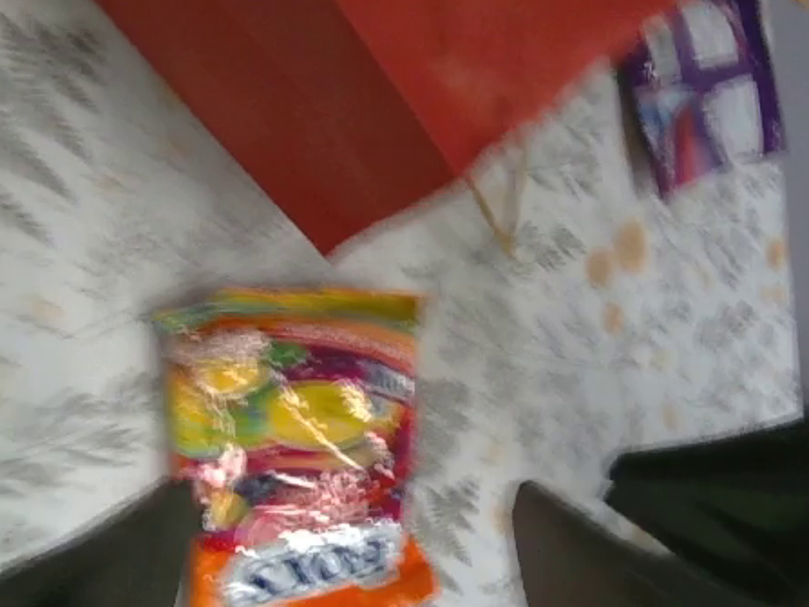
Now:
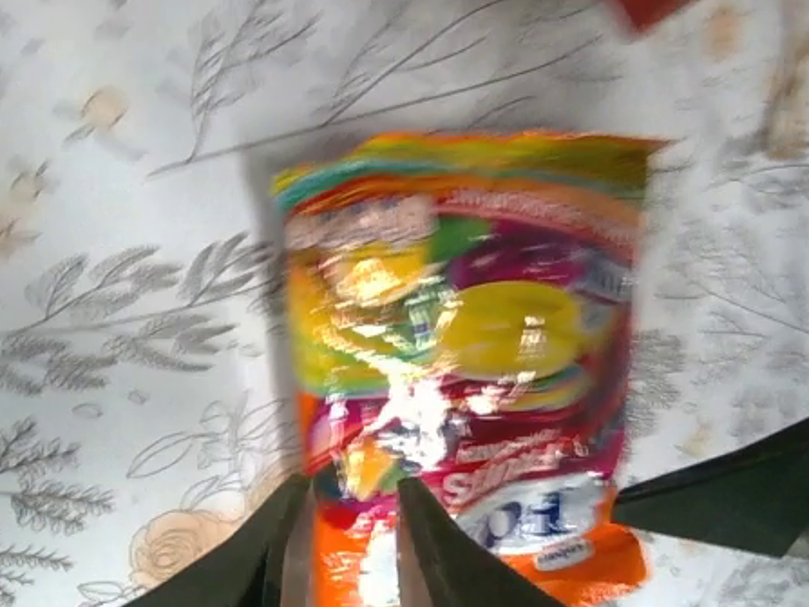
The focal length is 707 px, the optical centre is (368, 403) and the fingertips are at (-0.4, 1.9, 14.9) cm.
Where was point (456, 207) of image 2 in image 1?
[280, 335]
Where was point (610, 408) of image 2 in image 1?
[401, 468]
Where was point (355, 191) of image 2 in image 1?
[211, 324]
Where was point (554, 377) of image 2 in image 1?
[356, 448]
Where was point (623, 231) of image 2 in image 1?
[399, 349]
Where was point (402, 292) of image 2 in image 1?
[246, 389]
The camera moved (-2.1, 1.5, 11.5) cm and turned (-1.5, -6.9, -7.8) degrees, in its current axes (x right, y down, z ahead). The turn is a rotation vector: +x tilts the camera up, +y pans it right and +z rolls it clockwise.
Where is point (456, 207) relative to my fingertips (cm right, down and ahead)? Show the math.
Same point in image 1: (280, 335)
Lens distortion: small
With the camera's turn undone = (280, 335) rotated by (1.5, 6.9, 7.8) degrees = (376, 311)
Shift in y = 311 - 207 = 104 px
Pixels from centre = 311 - 403 = -92 px
Depth = (focal length × move down - pixels from centre × move ahead) / shift = (707 × 1.5 - (-92) × 11.5) / 104 = (1060.5 - (-1058)) / 104 = 2118.5 / 104 = 20.4 cm
Right of the camera = (x - centre x) × depth / focal length = (456 - 368) × 20.4 / 707 = 2.5 cm
Down from the camera = (y - centre y) × depth / focal length = (207 - 403) × 20.4 / 707 = -5.7 cm
Offset = (right, down, depth) - fingertips = (2.5, -5.7, 20.4) - (-0.4, 1.9, 14.9) = (2.9, -7.6, 5.5) cm
Would the fingertips close on that exact spot? no
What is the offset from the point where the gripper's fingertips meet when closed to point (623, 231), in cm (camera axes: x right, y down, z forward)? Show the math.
Same point in image 1: (399, 349)
Lens distortion: small
With the camera's turn undone = (399, 349) rotated by (1.5, 6.9, 7.8) degrees = (494, 340)
Shift in x = 494 - 623 = -129 px
Pixels from centre = 494 - 368 = 126 px
Depth = (focal length × move right - pixels from centre × move ahead) / shift = (707 × (-2.1) - 126 × 11.5) / (-129) = (-1484.7 - 1449) / (-129) = -2933.7 / (-129) = 22.7 cm
Right of the camera = (x - centre x) × depth / focal length = (623 - 368) × 22.7 / 707 = 8.2 cm
Down from the camera = (y - centre y) × depth / focal length = (231 - 403) × 22.7 / 707 = -5.5 cm
Offset = (right, down, depth) - fingertips = (8.2, -5.5, 22.7) - (-0.4, 1.9, 14.9) = (8.6, -7.4, 7.8) cm
Would the fingertips close on that exact spot? no
